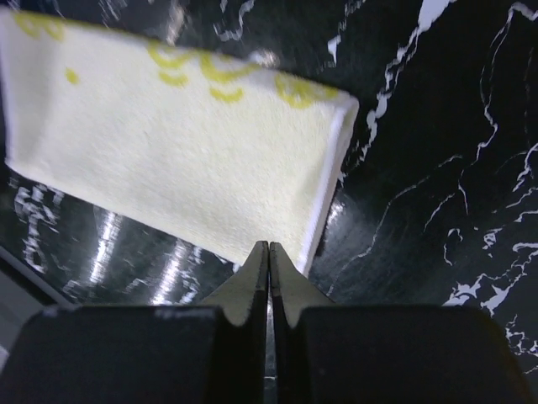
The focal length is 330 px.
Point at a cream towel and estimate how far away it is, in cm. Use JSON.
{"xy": [215, 149], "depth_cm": 20.0}
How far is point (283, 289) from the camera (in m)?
0.090
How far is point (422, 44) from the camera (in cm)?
16.3
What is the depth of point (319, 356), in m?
0.032
